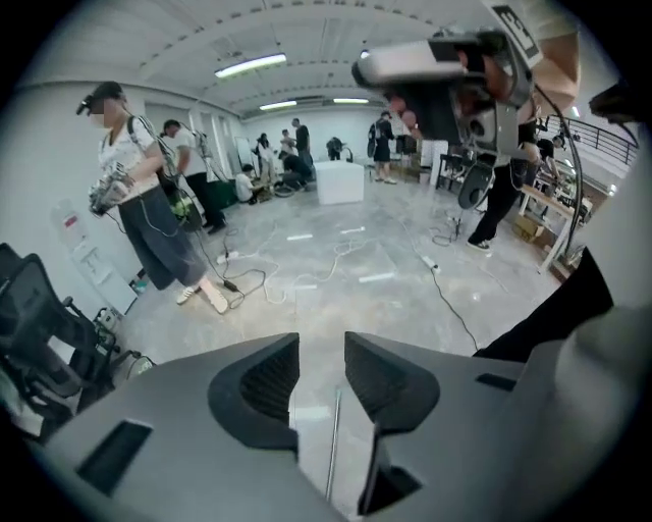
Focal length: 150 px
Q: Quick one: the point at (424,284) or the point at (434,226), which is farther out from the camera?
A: The point at (434,226).
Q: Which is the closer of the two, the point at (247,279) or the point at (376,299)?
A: The point at (376,299).
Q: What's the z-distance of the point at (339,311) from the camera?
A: 96.8 cm.
